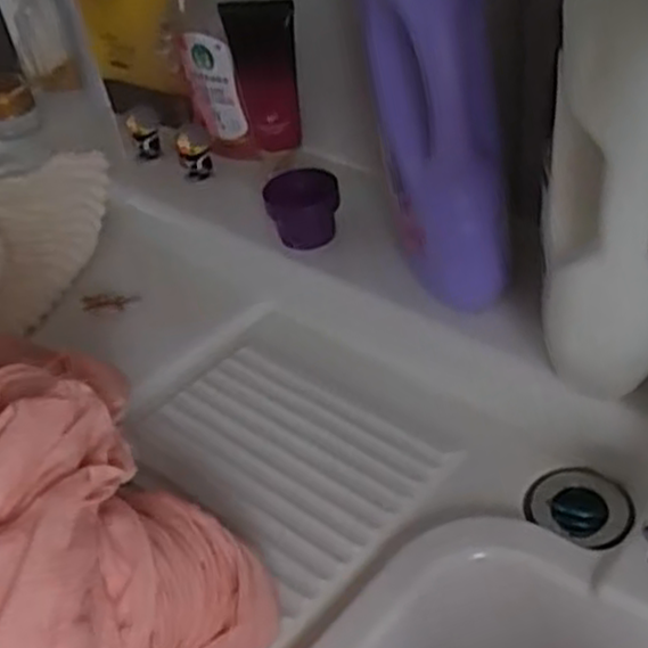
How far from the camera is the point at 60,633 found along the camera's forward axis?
34.8cm

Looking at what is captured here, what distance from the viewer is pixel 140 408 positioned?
62.3 centimetres

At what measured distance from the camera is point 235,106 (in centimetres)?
75.0

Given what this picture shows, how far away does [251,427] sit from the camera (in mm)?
593

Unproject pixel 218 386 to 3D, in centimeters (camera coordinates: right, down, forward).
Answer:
(-7.5, 4.5, 62.9)

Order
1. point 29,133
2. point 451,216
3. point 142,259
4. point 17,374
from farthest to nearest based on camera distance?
point 29,133 → point 142,259 → point 451,216 → point 17,374

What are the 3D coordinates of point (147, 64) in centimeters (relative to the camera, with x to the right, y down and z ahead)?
(-16.5, -24.5, 83.0)

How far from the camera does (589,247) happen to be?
43.5cm

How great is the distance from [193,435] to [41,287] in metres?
0.220

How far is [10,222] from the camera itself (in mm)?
762

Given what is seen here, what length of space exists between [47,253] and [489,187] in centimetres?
40.1

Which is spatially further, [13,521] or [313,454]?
[313,454]

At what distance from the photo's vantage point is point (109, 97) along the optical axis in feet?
2.917

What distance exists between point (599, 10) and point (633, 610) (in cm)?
29.7

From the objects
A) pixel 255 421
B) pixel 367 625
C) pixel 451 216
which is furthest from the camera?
pixel 255 421

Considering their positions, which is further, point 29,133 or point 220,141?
point 29,133

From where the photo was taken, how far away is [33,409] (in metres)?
0.376

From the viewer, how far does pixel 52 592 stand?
0.345 m

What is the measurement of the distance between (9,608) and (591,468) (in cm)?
35.0

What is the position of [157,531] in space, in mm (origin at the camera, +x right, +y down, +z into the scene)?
(-82, 103, 436)

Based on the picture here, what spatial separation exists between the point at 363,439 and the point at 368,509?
0.064 metres

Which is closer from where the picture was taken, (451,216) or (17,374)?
(17,374)

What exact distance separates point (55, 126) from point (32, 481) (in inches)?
22.41
